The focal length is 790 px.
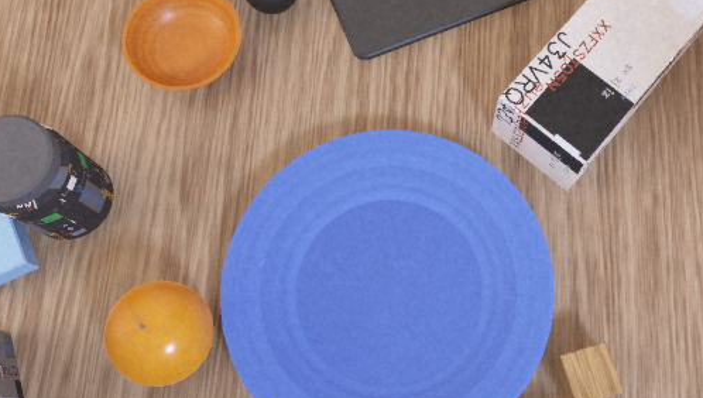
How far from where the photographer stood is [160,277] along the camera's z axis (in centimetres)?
57.8

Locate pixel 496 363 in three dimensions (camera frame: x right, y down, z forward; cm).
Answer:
(9.7, 11.0, 52.8)

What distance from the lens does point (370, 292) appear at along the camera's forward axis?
557 millimetres

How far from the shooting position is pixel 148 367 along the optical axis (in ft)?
1.664

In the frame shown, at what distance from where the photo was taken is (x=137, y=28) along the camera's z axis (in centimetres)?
61.3

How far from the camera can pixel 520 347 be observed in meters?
0.526

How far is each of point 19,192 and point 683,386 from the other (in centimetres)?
44.2

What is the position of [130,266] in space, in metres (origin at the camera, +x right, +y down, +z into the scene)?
(-0.153, 0.047, 0.582)

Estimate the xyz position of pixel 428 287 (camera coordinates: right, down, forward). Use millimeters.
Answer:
(54, 62, 554)

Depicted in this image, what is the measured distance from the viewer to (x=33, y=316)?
1.897 ft

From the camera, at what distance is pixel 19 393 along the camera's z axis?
559mm

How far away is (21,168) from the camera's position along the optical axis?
0.500 meters

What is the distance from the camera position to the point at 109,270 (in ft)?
1.911
